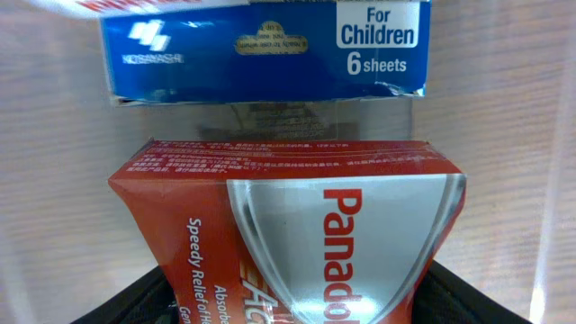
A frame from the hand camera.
Input: Which of the two, point (x=553, y=18) or point (x=339, y=200), is further from the camera?
Output: point (x=553, y=18)
Input: Using depth, how far is point (x=141, y=47) from point (x=391, y=280)?
Output: roughly 9.7 centimetres
Input: Guess how far point (x=124, y=223) is from the lens.
Output: roughly 13.4 centimetres
Input: How far does point (x=345, y=19) lie from the point of view of this shot?
Output: roughly 8.6 centimetres
Input: Determine whether point (x=391, y=280) or point (x=141, y=47) is closer to the camera.
Output: point (x=391, y=280)
Input: Say whether point (x=402, y=61) is located less than 20 centimetres from the camera that shot this. (yes/no)
Output: yes
